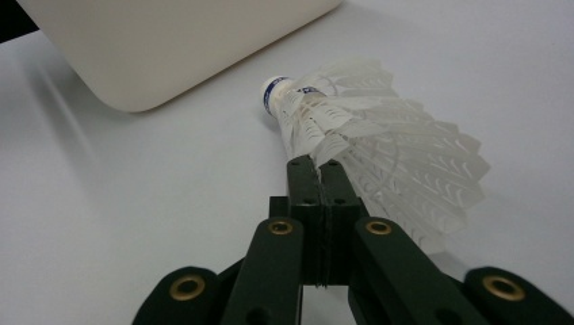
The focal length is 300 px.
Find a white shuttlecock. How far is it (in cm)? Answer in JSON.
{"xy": [414, 165], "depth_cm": 11.4}
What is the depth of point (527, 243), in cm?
12.1
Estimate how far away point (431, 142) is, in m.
0.11
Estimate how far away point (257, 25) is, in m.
0.23
